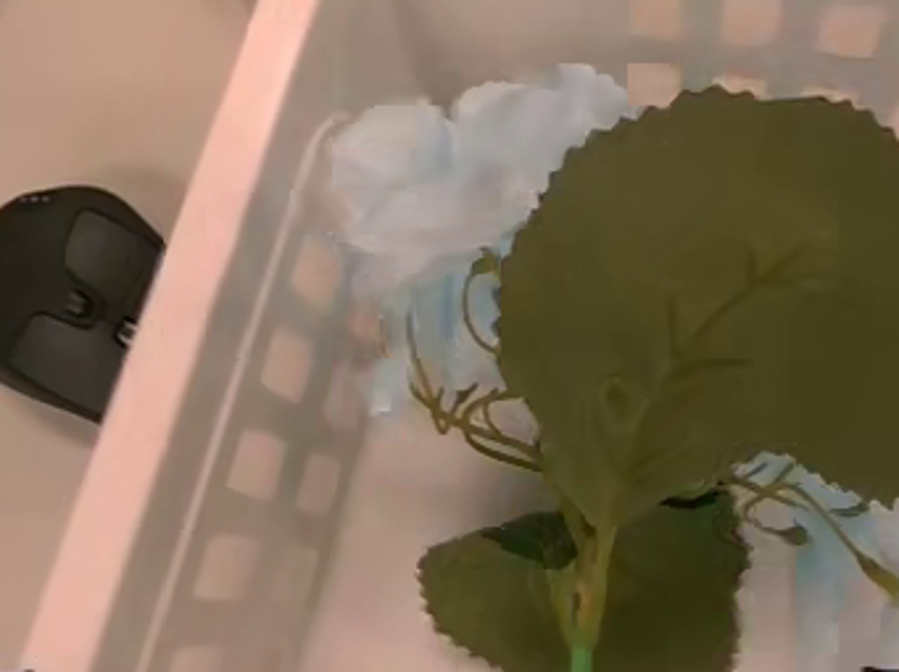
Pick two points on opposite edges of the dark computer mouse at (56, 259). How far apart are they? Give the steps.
Real span: about 6.8 cm
Endpoints: (10, 389), (83, 188)
Apparent span = sqrt((83 - 10)^2 + (389 - 188)^2) = 214 px
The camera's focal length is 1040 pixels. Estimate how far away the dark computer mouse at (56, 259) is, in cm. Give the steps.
Distance = focal length * real span / apparent span = 1040 * 6.8 / 214 = 33.0 cm
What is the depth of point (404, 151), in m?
0.253
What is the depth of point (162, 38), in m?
0.393
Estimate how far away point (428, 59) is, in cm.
31.6
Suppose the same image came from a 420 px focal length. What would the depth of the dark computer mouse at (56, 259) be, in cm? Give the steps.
Distance = focal length * real span / apparent span = 420 * 6.8 / 214 = 13.3 cm
